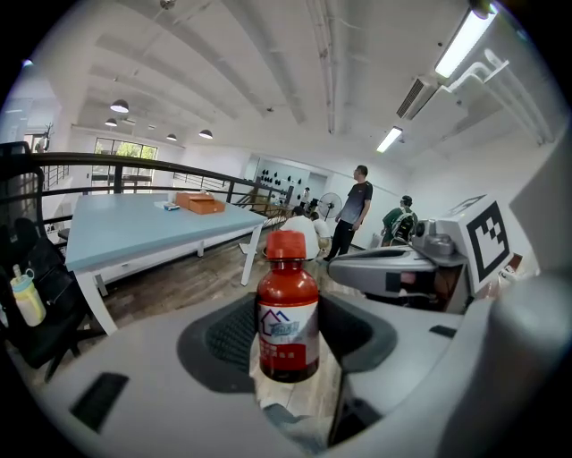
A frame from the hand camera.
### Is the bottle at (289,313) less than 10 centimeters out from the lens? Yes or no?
Yes.

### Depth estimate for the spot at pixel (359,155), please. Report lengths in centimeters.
381.3 centimeters.

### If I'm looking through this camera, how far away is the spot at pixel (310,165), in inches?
173.9 inches.

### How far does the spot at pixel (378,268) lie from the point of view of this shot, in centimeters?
10.6 centimeters.

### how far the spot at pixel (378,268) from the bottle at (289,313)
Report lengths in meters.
0.089 meters.

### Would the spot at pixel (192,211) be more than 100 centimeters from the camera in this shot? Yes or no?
No.

